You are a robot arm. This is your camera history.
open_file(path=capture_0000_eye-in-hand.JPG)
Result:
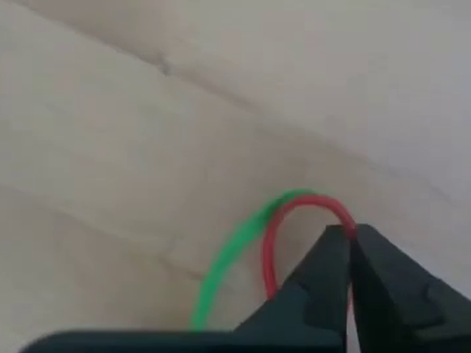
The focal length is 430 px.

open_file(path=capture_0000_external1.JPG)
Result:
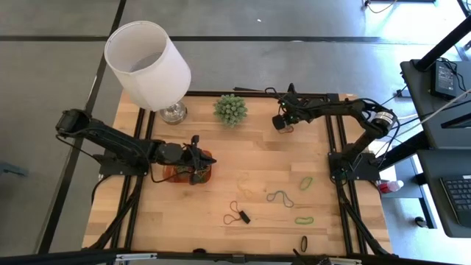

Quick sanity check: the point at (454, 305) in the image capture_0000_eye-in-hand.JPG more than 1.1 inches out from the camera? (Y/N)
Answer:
Y
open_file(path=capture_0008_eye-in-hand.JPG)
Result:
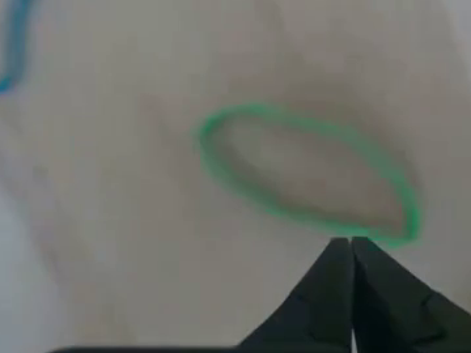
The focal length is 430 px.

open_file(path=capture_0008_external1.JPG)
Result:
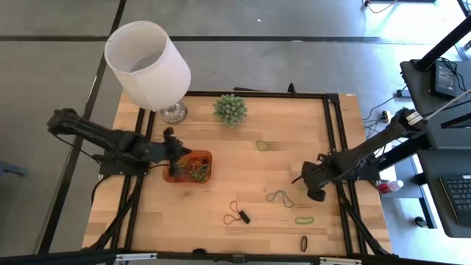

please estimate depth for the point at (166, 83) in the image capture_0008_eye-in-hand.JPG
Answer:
From the lens, the point at (166, 83) in the image capture_0008_eye-in-hand.JPG is about 5.5 inches away.
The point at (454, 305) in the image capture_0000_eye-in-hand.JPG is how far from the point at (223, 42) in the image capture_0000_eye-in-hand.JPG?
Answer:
The point at (223, 42) in the image capture_0000_eye-in-hand.JPG and the point at (454, 305) in the image capture_0000_eye-in-hand.JPG are 3.6 inches apart.
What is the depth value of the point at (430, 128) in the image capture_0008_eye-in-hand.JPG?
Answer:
The point at (430, 128) in the image capture_0008_eye-in-hand.JPG is at a depth of 5.0 inches.
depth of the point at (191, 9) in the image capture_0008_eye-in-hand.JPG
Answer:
Looking through the camera, the point at (191, 9) in the image capture_0008_eye-in-hand.JPG is about 5.3 inches away.
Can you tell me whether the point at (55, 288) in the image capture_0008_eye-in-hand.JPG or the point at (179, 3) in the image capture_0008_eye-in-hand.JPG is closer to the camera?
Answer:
In the comparison between the point at (55, 288) in the image capture_0008_eye-in-hand.JPG and the point at (179, 3) in the image capture_0008_eye-in-hand.JPG, the closer to the camera is the point at (179, 3) in the image capture_0008_eye-in-hand.JPG.
